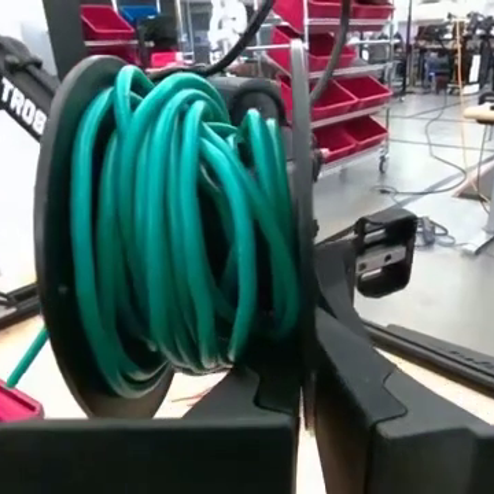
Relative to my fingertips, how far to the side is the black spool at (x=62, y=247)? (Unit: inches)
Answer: Left 2 inches
